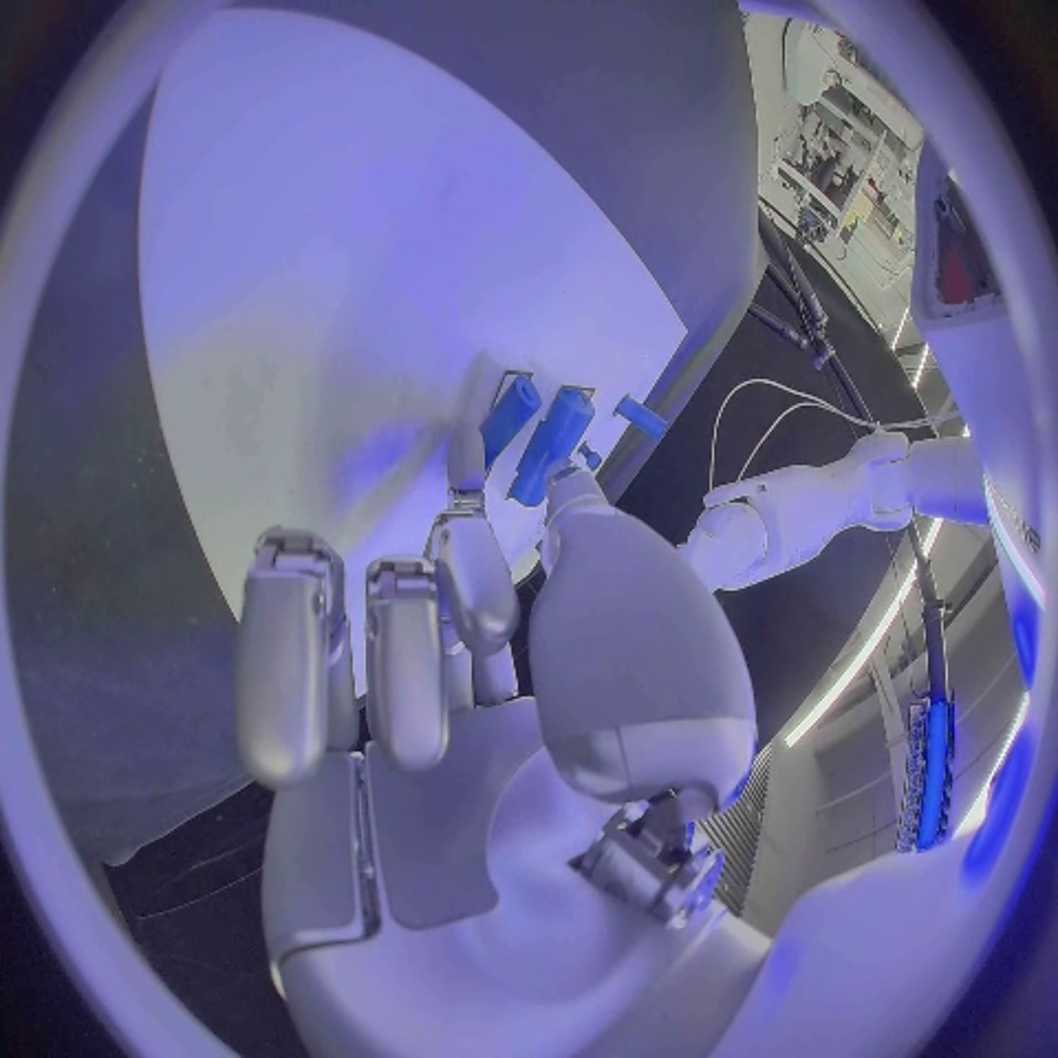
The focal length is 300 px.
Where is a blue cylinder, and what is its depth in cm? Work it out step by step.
Pixel: (571, 408)
Endpoints: (534, 436), (568, 457)
Span in the image = √((568 - 534)² + (457 - 436)²) = 40 px
True span ≈ 2.0 cm
Depth = focal length × true span / span in the image = 300 × 2.0 / 40 = 15.0 cm
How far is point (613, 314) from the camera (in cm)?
15.4
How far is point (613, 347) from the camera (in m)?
0.18
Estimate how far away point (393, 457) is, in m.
0.12
